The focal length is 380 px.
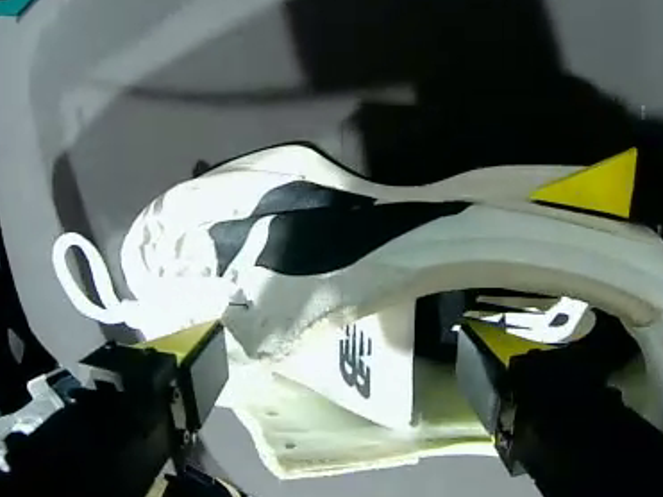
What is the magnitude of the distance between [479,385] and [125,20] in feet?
1.063

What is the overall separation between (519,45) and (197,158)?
0.199 meters

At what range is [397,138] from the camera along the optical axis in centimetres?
17.1

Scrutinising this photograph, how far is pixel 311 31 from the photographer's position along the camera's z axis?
0.559 ft

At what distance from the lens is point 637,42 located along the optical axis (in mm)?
105

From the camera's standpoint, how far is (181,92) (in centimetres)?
22.2

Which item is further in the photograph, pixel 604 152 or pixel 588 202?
pixel 604 152

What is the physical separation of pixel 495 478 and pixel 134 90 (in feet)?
1.274

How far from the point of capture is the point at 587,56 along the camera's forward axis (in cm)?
11.9

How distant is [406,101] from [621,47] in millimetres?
106

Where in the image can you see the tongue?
[356, 362]

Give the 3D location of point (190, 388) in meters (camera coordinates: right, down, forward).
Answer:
(-0.034, 0.035, 0.083)

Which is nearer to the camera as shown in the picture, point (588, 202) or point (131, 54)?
point (588, 202)

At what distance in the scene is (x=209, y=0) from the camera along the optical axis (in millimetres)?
190

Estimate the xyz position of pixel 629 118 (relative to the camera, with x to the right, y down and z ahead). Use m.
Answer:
(0.129, -0.051, 0.119)

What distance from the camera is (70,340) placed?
1.624 feet

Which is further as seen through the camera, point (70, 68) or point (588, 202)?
point (70, 68)

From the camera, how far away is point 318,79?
0.178 metres
